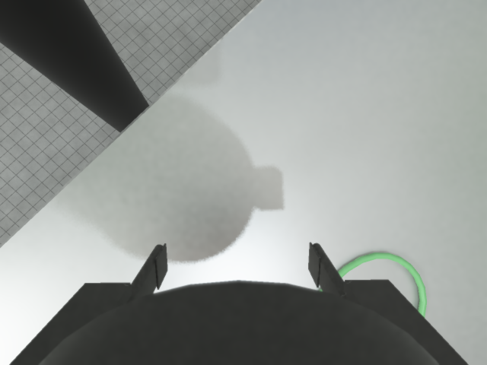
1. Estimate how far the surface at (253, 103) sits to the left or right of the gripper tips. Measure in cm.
right by 1.2 centimetres
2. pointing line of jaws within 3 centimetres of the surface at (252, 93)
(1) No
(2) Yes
(1) No
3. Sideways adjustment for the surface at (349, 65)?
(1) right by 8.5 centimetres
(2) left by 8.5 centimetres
(1) right by 8.5 centimetres
